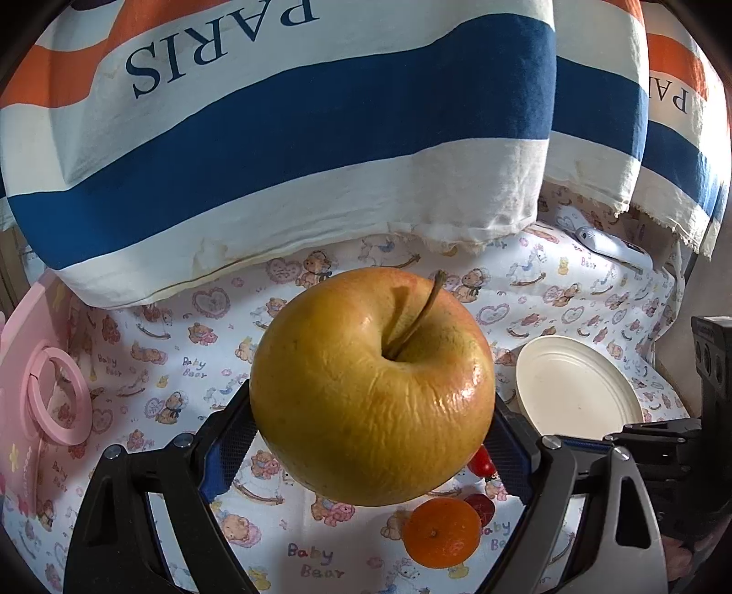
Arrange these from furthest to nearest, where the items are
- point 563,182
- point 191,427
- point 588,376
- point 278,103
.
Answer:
point 588,376 > point 191,427 > point 563,182 > point 278,103

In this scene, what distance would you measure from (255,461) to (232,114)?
0.234m

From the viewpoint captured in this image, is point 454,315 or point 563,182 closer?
point 454,315

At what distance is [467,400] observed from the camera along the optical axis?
0.232ft

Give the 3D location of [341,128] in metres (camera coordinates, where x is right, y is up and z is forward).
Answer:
(-0.012, 0.093, 0.126)

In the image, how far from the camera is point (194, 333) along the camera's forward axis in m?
0.236

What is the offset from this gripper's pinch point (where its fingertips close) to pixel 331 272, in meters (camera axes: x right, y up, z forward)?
(-0.025, 0.061, 0.091)

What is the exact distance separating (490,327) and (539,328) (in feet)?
0.262

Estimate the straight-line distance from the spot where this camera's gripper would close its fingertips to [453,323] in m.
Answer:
0.061

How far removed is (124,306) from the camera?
0.142 m

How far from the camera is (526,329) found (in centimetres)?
28.8

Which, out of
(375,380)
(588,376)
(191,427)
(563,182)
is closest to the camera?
(375,380)

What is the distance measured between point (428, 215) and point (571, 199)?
0.357 metres

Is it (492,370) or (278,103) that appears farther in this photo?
(278,103)

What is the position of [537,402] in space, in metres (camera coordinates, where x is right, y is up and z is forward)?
(0.177, -0.100, 0.236)

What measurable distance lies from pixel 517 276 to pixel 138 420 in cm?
38.3

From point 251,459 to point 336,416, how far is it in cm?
16.8

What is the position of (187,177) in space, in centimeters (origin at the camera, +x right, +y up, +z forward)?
(-10.3, 7.5, 12.8)

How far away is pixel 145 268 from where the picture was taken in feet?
0.464

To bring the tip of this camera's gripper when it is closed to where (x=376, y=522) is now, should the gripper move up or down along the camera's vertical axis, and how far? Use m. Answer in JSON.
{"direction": "down", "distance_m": 0.115}

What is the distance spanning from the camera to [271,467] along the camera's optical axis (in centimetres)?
17.8

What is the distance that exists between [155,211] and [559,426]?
380 mm

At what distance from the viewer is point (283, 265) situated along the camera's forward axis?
0.212m

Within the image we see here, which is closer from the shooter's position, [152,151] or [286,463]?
[286,463]

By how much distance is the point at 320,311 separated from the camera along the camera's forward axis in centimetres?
8.1

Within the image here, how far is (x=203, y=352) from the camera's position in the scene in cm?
25.1

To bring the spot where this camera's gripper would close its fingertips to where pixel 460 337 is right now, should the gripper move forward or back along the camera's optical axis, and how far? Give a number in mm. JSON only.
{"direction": "back", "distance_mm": 49}
